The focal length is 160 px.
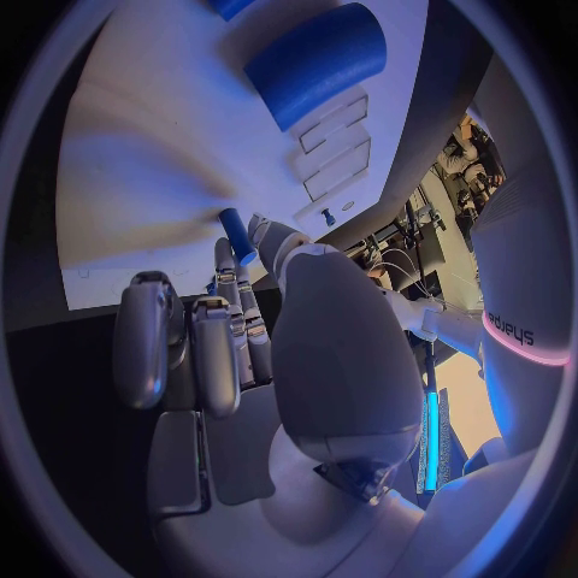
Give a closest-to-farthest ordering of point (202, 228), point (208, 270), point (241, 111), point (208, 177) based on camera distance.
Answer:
point (241, 111)
point (208, 177)
point (202, 228)
point (208, 270)

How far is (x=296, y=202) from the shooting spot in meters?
0.184

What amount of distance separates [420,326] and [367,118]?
1.760ft

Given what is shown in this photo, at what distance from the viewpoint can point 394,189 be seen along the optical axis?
290mm

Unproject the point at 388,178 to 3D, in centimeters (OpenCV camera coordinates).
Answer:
(18.8, -16.0, 23.4)

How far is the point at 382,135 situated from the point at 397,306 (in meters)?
0.388

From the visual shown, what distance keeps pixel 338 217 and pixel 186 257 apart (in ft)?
0.810

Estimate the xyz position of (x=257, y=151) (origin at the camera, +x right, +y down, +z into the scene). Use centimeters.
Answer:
(-1.9, -7.8, 9.9)

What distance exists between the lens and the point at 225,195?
12.3 centimetres

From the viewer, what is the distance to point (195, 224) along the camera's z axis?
13.2 cm

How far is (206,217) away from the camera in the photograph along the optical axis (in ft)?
0.435

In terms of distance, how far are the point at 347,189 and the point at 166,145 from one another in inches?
7.80

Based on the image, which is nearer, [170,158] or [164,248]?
[170,158]

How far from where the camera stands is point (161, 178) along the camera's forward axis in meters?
0.077

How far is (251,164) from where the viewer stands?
0.351 ft

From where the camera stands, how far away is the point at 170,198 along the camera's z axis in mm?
93

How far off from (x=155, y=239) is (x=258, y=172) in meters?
0.101

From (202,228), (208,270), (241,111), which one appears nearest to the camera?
(241,111)

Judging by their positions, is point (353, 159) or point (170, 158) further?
point (353, 159)

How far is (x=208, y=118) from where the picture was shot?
0.064 meters

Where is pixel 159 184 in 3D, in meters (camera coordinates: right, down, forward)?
(-0.081, -0.054, 0.079)

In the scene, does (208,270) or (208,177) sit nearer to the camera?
(208,177)

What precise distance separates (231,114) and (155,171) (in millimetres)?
52
